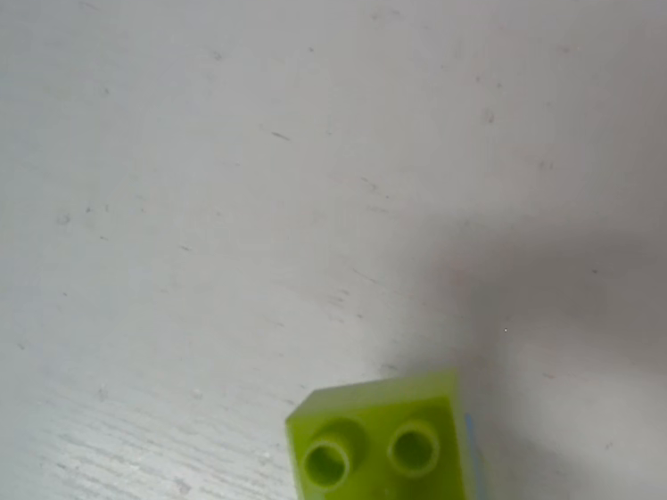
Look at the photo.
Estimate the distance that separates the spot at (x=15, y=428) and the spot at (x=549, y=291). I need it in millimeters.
155
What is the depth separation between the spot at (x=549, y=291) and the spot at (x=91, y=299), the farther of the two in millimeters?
28
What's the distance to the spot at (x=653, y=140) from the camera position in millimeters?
149
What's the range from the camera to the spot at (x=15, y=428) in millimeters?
192
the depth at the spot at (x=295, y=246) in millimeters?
171
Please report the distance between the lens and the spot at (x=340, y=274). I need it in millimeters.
169
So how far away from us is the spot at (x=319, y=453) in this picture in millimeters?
110
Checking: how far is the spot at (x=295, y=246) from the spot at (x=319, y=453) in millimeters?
70
